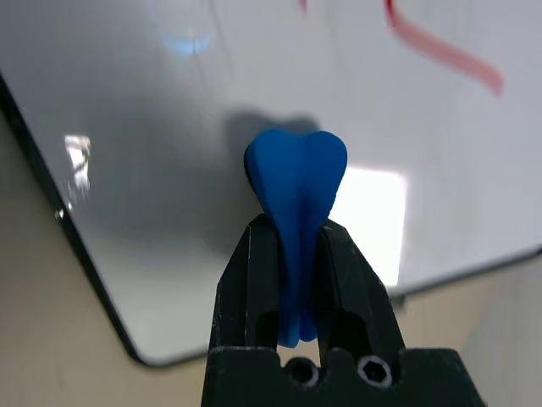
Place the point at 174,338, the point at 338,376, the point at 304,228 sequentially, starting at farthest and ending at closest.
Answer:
1. the point at 174,338
2. the point at 304,228
3. the point at 338,376

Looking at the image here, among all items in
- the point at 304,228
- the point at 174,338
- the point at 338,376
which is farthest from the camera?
the point at 174,338

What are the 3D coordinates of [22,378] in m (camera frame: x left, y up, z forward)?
(0.081, -0.058, 0.110)

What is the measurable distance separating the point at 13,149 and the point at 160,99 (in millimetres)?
50

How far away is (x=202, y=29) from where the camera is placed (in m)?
0.108

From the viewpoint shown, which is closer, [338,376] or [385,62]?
[338,376]

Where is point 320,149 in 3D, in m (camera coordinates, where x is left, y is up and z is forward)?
(-0.017, 0.017, 0.107)

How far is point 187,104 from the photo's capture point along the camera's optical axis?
0.376ft

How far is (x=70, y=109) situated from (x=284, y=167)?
0.074 meters

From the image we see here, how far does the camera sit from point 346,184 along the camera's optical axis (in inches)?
5.25

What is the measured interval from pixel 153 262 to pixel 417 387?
101 mm

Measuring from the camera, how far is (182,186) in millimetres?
123

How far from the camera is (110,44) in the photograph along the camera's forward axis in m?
0.106

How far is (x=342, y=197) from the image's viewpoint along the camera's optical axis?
0.135m

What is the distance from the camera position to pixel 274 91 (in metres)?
0.117

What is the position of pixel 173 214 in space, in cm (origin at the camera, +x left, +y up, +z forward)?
(3.5, -0.4, 12.6)

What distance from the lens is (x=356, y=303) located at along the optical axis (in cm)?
8.0

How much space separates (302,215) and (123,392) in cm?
10.5

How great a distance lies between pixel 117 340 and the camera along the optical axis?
0.133m

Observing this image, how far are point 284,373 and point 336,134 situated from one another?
3.51 inches

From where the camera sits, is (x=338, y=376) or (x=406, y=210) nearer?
(x=338, y=376)

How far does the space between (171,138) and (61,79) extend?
0.039m
